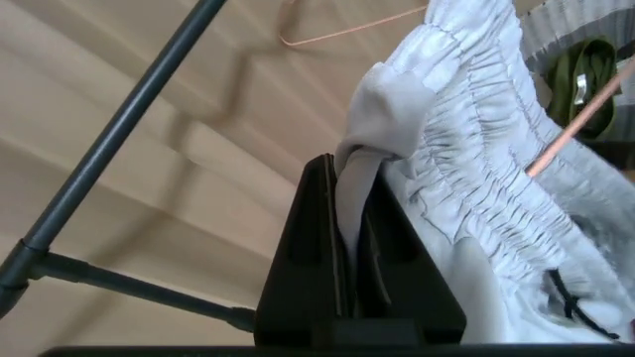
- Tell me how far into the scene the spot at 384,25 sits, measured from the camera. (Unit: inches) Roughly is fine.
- 30 inches
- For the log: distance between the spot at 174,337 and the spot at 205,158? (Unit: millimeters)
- 390 millimeters
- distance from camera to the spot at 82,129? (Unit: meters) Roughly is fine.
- 0.49 meters
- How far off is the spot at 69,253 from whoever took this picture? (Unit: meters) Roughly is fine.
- 0.48 meters
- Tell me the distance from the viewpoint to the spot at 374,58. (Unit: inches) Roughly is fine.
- 30 inches
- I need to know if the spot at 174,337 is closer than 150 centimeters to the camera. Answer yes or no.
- yes
